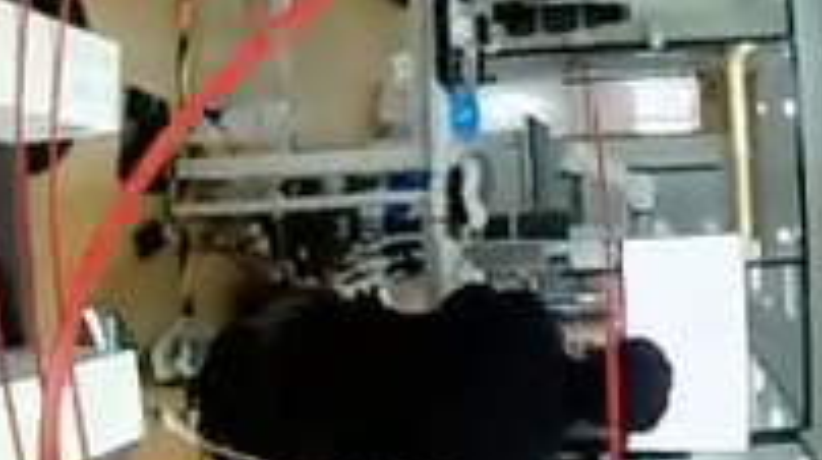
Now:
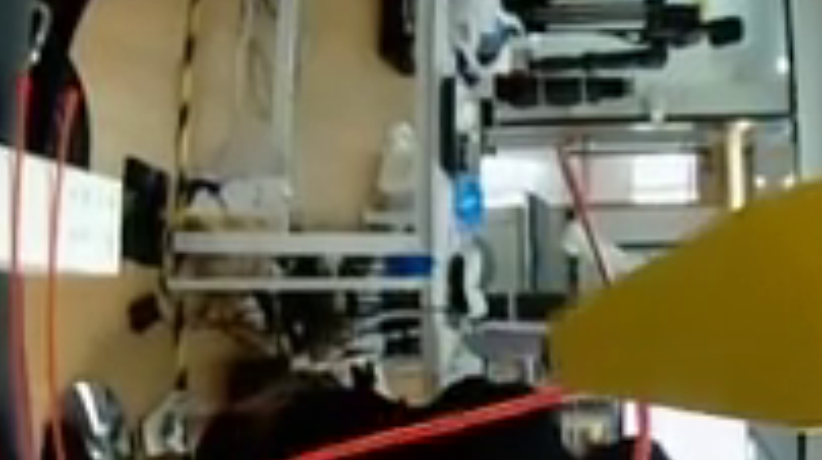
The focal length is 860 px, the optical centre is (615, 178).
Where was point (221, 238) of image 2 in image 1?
[224, 163]
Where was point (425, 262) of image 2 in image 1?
[424, 176]
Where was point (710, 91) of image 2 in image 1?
[708, 16]
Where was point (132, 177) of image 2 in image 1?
[133, 94]
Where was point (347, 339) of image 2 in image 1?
[351, 264]
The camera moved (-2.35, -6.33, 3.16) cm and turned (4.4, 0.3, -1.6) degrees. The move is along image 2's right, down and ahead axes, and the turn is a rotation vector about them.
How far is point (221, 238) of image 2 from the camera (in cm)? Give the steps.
Match in image 1: (224, 163)
Lens distortion: too large to triangulate
Estimated depth ≈ 200.8 cm
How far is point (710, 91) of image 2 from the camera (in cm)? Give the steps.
Match in image 1: (708, 16)
Lens distortion: small
With the camera's turn undone = (708, 16) rotated by (-4.4, -0.3, 1.6) degrees = (706, 86)
Shift in y = 86 − 91 = -5 px, too small to triangulate
Estimated depth ≈ 601.1 cm
